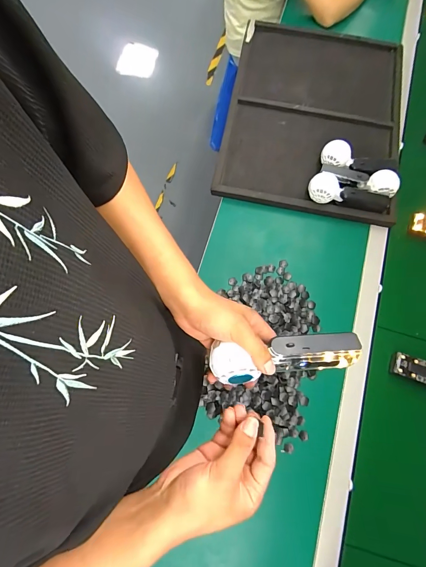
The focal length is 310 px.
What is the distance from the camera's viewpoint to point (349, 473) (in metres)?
0.57

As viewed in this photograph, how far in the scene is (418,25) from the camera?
0.85m

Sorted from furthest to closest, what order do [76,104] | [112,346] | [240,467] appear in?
[240,467] → [76,104] → [112,346]

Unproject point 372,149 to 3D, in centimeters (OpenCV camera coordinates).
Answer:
(38.0, -31.9, 73.7)

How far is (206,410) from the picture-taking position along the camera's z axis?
592 mm

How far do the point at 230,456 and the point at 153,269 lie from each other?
199mm

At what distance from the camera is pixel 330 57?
782mm

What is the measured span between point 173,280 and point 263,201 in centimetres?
43.9

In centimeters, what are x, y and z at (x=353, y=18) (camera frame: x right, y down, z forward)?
(37.9, -71.4, 83.1)

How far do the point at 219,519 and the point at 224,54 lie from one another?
1862mm

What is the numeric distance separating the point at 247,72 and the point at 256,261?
1.600 ft

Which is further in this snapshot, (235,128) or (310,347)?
(235,128)

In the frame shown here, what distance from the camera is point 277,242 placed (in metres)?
0.70

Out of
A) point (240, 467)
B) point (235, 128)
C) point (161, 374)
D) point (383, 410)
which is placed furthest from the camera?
point (235, 128)

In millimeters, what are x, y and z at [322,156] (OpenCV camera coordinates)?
(246, -286, 693)

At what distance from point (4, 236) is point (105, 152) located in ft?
0.56

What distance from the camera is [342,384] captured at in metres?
0.61

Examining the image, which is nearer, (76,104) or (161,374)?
(76,104)

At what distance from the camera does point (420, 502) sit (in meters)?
0.54

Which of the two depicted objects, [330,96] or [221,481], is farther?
[330,96]

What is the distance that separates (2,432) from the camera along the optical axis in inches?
6.32

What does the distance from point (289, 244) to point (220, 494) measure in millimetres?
537

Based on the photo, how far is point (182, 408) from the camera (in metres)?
0.39
